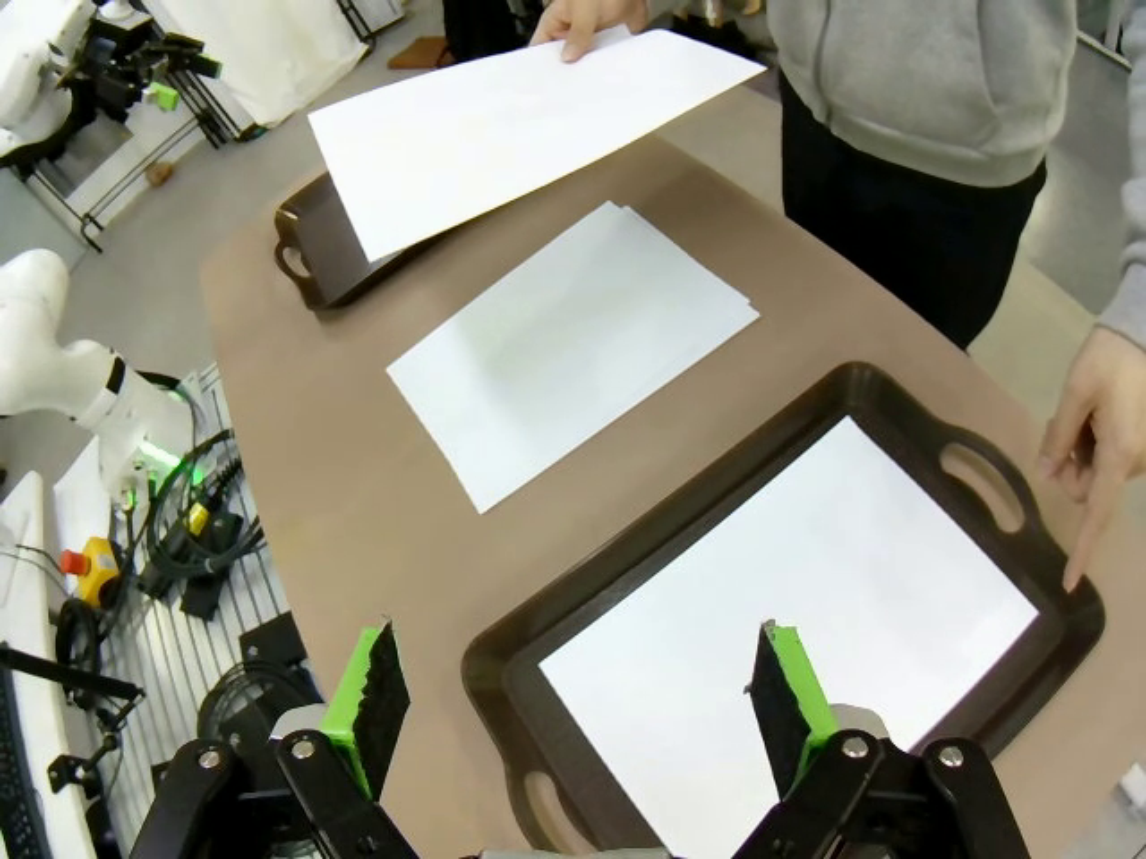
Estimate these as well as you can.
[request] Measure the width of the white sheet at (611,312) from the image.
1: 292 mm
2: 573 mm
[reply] 1
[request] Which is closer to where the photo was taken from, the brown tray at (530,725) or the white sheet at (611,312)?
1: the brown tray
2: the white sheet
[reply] 1
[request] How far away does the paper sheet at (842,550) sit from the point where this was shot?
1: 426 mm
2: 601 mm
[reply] 1
